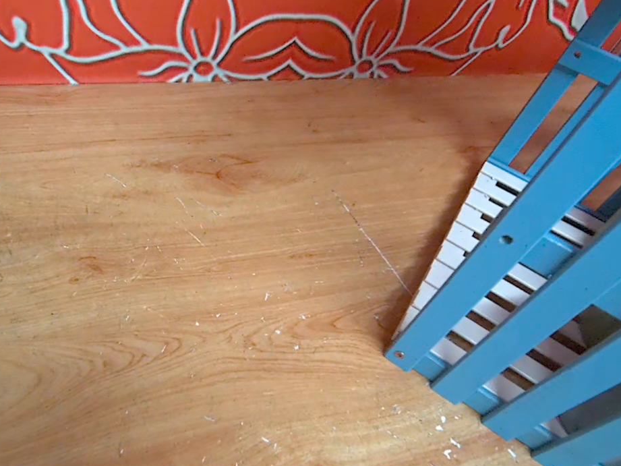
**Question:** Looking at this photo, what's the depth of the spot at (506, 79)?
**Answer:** Approximately 75.2 cm.

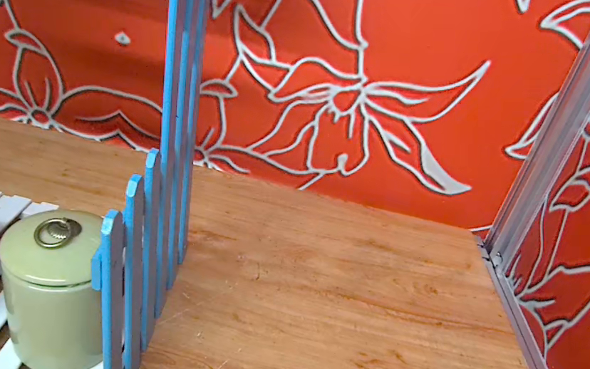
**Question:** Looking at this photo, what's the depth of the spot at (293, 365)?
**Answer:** Approximately 42.0 cm.

